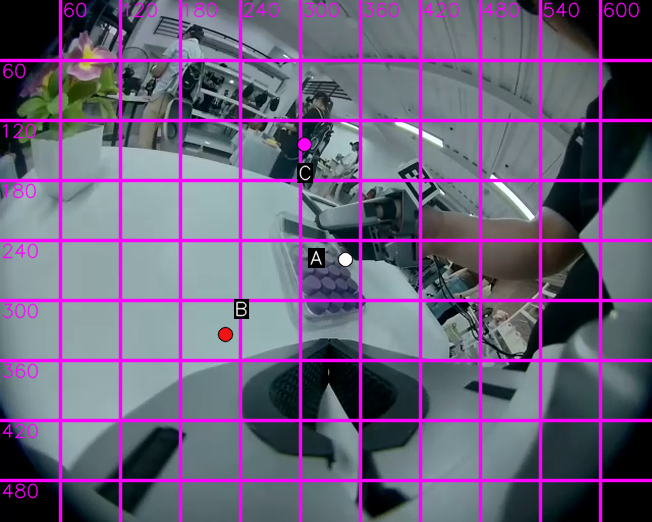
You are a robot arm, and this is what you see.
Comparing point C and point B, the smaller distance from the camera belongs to point B.
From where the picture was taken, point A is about 0.29m away.
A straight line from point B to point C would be 1.99m long.
